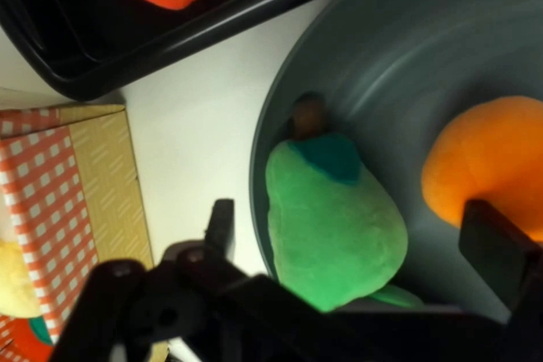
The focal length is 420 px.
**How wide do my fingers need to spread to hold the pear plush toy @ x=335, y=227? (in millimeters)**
Just about 50mm.

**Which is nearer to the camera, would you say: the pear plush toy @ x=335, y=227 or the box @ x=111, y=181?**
That would be the pear plush toy.

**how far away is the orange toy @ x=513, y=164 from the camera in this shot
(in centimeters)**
Depth: 13.8cm.

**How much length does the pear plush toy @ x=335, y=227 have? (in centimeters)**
Around 7.0cm long.

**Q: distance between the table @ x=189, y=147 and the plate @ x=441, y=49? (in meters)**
I'd say 0.157m.

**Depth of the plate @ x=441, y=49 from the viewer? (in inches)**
I'd estimate 6.4in.

